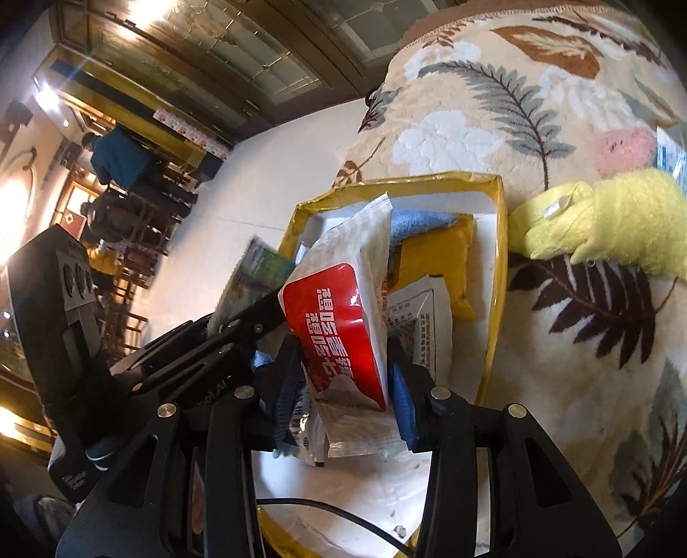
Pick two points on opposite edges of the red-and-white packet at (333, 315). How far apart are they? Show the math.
Actual span ≈ 8.4 cm
Endpoints: (332, 403), (335, 226)
Span in the image = √((335 - 332)² + (403 - 226)²) = 177 px
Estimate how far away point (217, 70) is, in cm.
115.6
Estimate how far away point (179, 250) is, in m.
2.080
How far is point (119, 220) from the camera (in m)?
1.921
